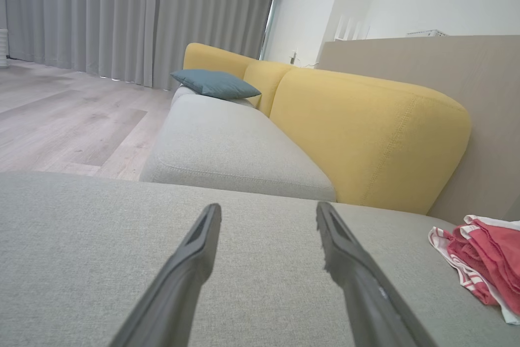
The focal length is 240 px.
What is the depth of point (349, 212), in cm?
51.7
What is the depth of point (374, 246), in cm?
40.2
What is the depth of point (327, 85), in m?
1.014
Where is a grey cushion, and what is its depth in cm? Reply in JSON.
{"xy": [222, 147], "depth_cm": 70.4}
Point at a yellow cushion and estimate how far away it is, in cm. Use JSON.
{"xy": [380, 130], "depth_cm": 68.1}
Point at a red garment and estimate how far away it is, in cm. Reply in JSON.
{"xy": [491, 242], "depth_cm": 38.2}
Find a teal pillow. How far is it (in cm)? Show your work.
Location: (218, 85)
Opposite edges: (171, 75), (260, 93)
Size in pixels = sqrt((260 - 171)**2 + (93 - 75)**2) = 91 px
True size ~ 65.5 cm
Distance from the camera = focal length * true size / size in pixels = 240 * 65.5 / 91 = 172.7 cm
